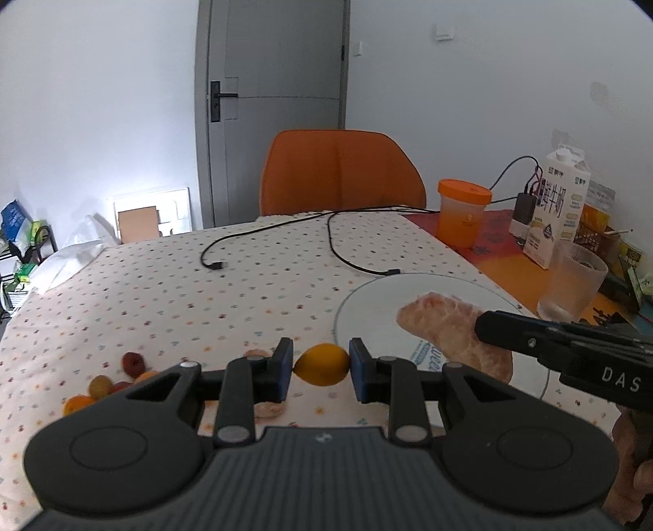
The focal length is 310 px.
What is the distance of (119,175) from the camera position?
4.384ft

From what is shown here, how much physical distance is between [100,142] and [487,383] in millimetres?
1837

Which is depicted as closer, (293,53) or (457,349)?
(457,349)

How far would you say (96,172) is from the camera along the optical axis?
4.149ft

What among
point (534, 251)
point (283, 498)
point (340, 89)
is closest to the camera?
point (283, 498)

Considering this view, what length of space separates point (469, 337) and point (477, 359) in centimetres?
1.4

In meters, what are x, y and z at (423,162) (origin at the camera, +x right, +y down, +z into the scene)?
(0.422, -0.466, 1.179)

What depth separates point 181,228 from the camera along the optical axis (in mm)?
1606

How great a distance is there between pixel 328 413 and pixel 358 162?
2.412 feet

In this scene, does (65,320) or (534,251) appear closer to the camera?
(65,320)

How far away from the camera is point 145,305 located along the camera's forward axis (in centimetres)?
32.2

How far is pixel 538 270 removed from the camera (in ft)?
1.484

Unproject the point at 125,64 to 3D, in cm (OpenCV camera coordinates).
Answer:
(-103.9, -109.2, 105.1)

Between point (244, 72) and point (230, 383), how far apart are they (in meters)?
1.729

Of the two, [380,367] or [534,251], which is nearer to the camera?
[380,367]

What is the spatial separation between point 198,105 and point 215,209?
24.13 inches

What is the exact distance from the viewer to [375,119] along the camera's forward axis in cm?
141.6

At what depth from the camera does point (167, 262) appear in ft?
1.365

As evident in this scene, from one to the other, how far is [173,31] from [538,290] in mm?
1849

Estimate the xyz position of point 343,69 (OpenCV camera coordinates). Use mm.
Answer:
(119, -1219, 1525)

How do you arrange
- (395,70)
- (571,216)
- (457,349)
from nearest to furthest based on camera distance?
1. (457,349)
2. (571,216)
3. (395,70)

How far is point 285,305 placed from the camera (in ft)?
1.117

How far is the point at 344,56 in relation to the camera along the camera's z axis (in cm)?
148.1
